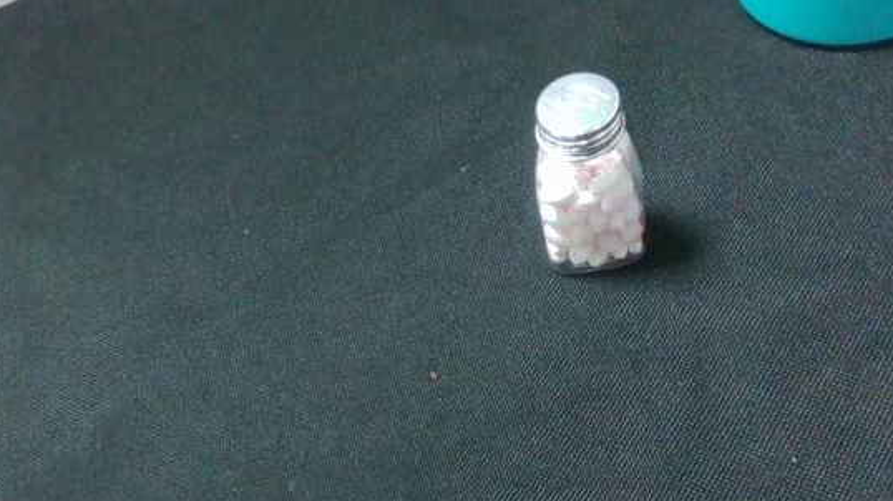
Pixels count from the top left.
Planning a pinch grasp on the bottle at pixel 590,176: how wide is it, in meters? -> My estimate is 0.042 m.
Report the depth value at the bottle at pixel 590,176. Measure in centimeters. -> It's about 39.2 cm away.
